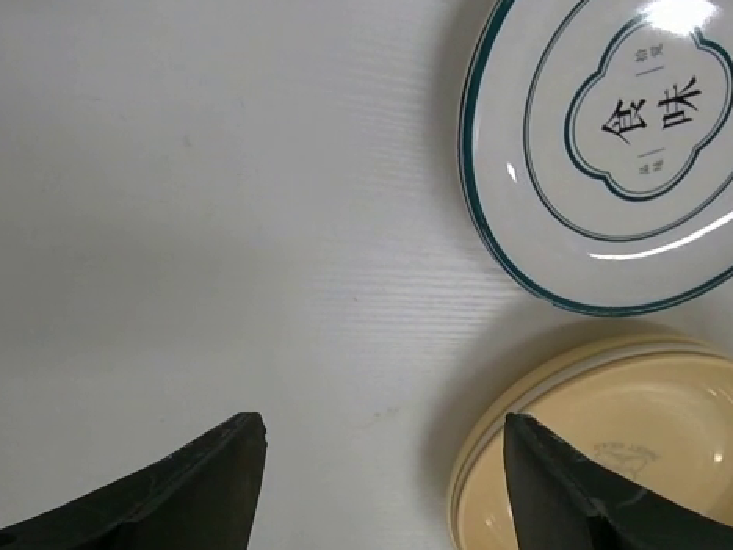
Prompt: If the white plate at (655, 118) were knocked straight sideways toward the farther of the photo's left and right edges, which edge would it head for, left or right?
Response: Left.

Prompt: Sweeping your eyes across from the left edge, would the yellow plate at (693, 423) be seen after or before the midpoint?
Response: After.

